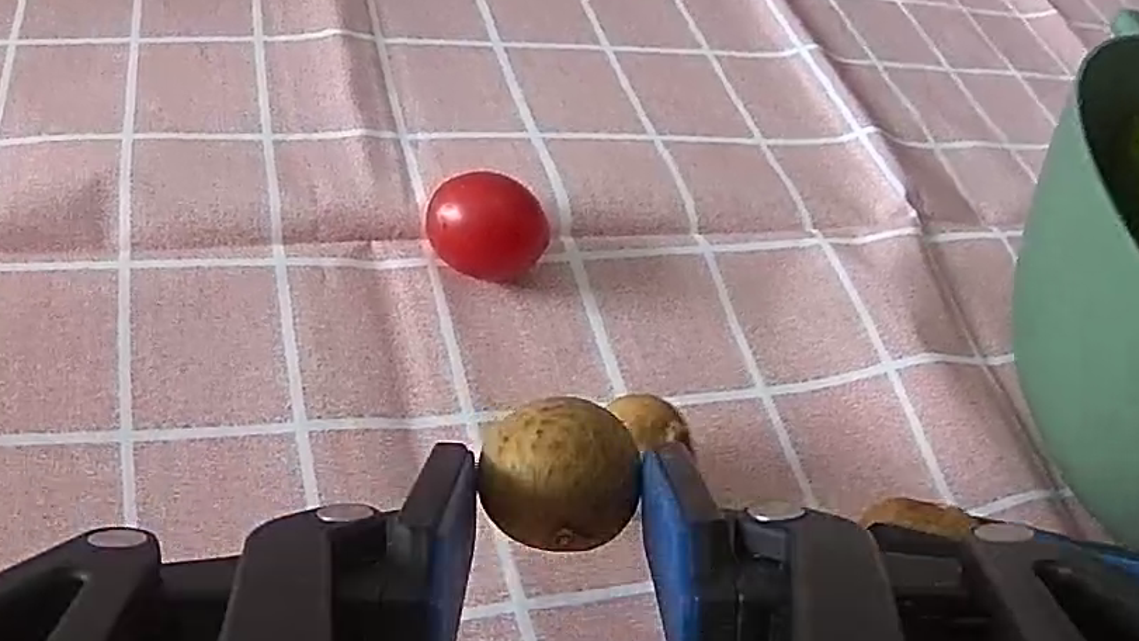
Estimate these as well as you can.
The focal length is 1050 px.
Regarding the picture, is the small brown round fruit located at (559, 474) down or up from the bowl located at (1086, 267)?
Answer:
down
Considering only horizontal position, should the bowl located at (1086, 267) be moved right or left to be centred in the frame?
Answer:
left
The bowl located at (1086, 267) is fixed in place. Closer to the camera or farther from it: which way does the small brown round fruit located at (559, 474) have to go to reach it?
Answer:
farther
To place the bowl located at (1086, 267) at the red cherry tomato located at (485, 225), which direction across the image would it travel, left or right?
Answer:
left
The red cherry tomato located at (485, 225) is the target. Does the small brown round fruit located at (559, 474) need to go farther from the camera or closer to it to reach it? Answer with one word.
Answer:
farther
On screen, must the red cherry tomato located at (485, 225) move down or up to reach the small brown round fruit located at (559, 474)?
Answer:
down
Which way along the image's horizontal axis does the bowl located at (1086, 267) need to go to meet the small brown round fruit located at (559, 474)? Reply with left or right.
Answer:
left
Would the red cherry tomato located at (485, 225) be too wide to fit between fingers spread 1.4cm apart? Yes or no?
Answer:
yes
